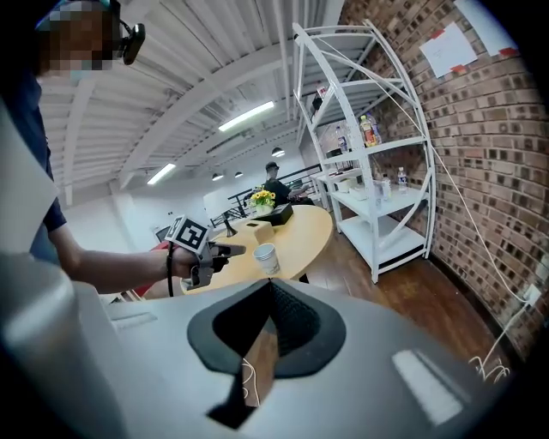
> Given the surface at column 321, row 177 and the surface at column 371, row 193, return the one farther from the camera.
surface at column 321, row 177
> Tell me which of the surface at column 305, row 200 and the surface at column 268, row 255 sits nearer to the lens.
surface at column 268, row 255
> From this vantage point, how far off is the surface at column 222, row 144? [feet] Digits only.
11.4
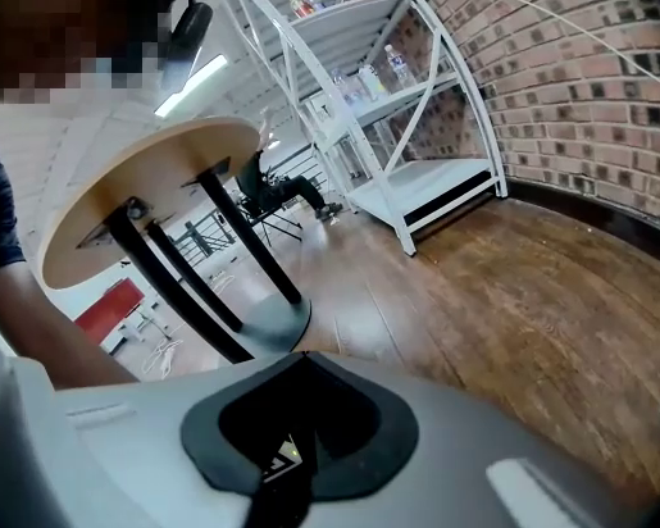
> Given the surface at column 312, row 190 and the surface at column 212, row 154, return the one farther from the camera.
surface at column 312, row 190
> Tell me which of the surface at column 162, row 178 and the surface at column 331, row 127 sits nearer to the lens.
surface at column 162, row 178
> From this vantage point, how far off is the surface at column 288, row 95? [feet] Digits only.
3.6
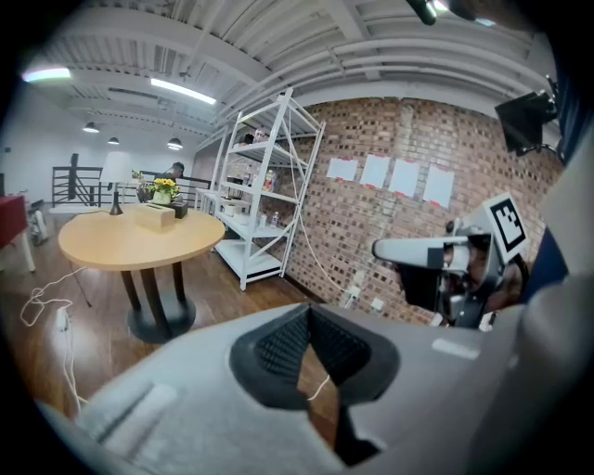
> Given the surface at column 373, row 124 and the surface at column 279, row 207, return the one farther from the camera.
surface at column 279, row 207
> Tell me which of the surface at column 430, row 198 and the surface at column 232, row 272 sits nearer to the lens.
surface at column 430, row 198
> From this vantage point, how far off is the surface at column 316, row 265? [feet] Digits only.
4.6
